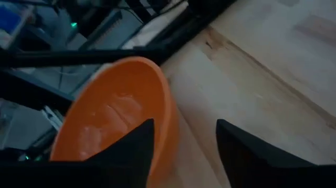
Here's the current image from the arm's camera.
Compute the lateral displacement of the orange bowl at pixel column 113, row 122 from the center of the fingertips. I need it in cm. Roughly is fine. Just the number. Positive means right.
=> -10
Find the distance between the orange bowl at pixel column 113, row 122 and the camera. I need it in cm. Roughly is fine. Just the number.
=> 27
